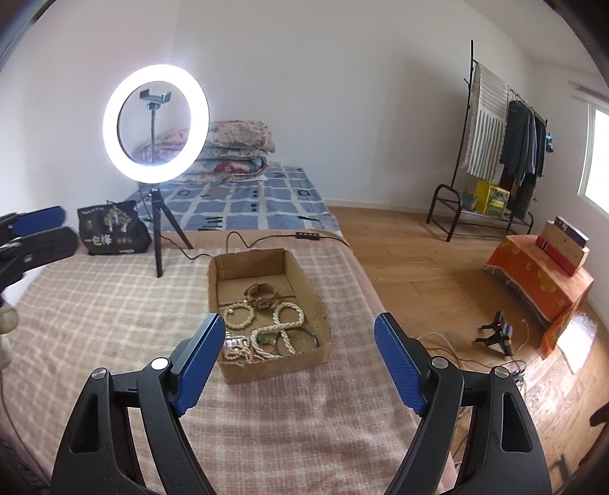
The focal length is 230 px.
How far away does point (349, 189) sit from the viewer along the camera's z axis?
178.2 centimetres

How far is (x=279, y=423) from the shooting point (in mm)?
247

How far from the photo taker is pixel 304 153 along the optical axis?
1590 mm

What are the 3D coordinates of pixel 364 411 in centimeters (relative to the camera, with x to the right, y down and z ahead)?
(9.0, 22.2, 26.7)

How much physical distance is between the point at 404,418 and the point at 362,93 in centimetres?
180.6

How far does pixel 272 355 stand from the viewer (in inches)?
12.90

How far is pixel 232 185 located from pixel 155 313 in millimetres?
876

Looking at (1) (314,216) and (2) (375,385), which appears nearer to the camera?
(2) (375,385)

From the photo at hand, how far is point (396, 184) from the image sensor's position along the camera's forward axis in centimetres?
179.6

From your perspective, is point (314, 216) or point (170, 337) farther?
point (314, 216)

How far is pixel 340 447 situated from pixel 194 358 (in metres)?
0.263

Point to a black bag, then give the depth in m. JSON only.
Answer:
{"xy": [110, 230], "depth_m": 0.487}

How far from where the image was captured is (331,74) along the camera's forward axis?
127.2cm

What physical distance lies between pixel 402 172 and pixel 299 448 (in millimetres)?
1968

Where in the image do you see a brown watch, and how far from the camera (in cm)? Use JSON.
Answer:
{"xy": [262, 295], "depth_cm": 45.0}

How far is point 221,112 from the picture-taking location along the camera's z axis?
4.399 ft

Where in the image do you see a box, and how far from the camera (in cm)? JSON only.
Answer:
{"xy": [232, 262], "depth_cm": 47.5}

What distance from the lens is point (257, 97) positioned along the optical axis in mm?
1324

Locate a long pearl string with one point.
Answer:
[283,329]

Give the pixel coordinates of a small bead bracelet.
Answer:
[239, 316]

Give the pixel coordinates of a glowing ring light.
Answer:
[156, 124]

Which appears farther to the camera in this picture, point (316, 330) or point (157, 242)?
point (157, 242)

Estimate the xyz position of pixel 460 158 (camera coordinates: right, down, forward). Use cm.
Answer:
(121.6, -71.3, 135.9)
